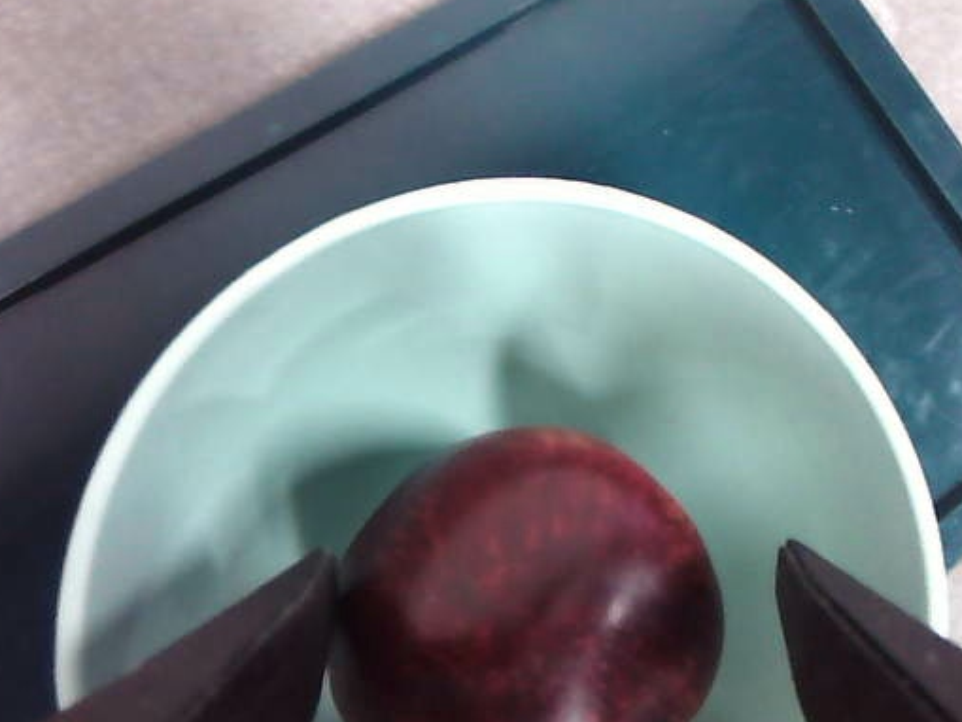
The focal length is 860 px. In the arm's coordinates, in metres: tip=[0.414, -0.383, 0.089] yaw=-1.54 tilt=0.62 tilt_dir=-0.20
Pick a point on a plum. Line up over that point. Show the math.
Plum: at (528, 620)
Spot straight below the gripper: (567, 569)
Offset right in the image ≈ -0.008 m
Offset up in the image ≈ -0.006 m
Image right, in the arm's axes = (cos(yaw), sin(yaw)) = (cos(-1.54), sin(-1.54)) = (0.031, -1.000)
Image up, in the arm's axes = (-sin(yaw), cos(yaw)) = (1.000, 0.031)
Move = offset right × image right + offset up × image up = -0.008 × (0.031, -1.000) + (-0.006) × (1.000, 0.031) = (-0.006, 0.008) m
Target = tip + move = (0.414, -0.383) + (-0.006, 0.008) = (0.408, -0.375) m
Length of the move = √((-0.006)² + 0.008²) = 0.010 m
Lined up to begin with (within 0.02 m)? 0.010 < 0.02, so yes
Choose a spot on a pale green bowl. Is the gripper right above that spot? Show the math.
Pale green bowl: at (753, 346)
Spot straight below the gripper: (567, 569)
Offset right in the image ≈ 0.033 m
Offset up in the image ≈ 0.036 m
Image right, in the arm's axes = (cos(yaw), sin(yaw)) = (cos(-1.54), sin(-1.54)) = (0.031, -1.000)
Image up, in the arm's axes = (-sin(yaw), cos(yaw)) = (1.000, 0.031)
Move = offset right × image right + offset up × image up = 0.033 × (0.031, -1.000) + 0.036 × (1.000, 0.031) = (0.037, -0.032) m
Target = tip + move = (0.414, -0.383) + (0.037, -0.032) = (0.451, -0.415) m
Length of the move = √(0.037² + (-0.032)²) = 0.049 m
Lined up (within 0.02 m)? 0.049 ≥ 0.02, so no
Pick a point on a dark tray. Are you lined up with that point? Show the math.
Dark tray: at (851, 116)
Spot straight below the gripper: (567, 569)
Offset right in the image ≈ 0.076 m
Offset up in the image ≈ 0.106 m
Image right, in the arm's axes = (cos(yaw), sin(yaw)) = (cos(-1.54), sin(-1.54)) = (0.031, -1.000)
Image up, in the arm's axes = (-sin(yaw), cos(yaw)) = (1.000, 0.031)
Move = offset right × image right + offset up × image up = 0.076 × (0.031, -1.000) + 0.106 × (1.000, 0.031) = (0.108, -0.073) m
Target = tip + move = (0.414, -0.383) + (0.108, -0.073) = (0.522, -0.456) m
Length of the move = √(0.108² + (-0.073)²) = 0.130 m
Lined up (within 0.02 m)? 0.130 ≥ 0.02, so no
